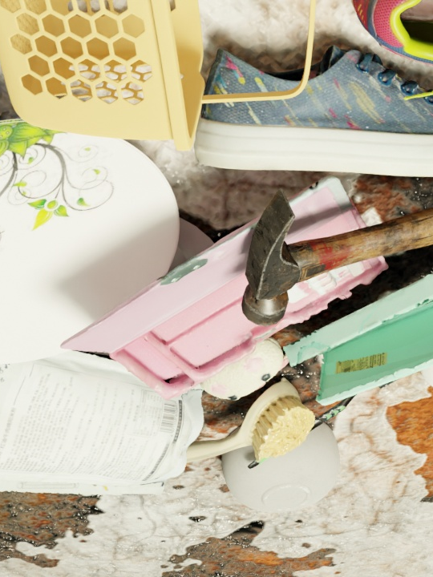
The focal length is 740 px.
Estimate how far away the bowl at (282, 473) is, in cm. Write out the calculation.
Edge pixels: (229, 490), (339, 457)
Actual span: about 12.7 cm
Apparent span = sqrt((339 - 229)^2 + (490 - 457)^2) = 115 px
Depth = focal length * actual span / apparent span = 740 * 12.7 / 115 = 81.7 cm
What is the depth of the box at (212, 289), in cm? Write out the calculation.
Edge pixels: (67, 349), (344, 188)
Actual span: about 25.3 cm
Apparent span = sqrt((344 - 67)^2 + (349 - 188)^2) = 320 px
Depth = focal length * actual span / apparent span = 740 * 25.3 / 320 = 58.5 cm
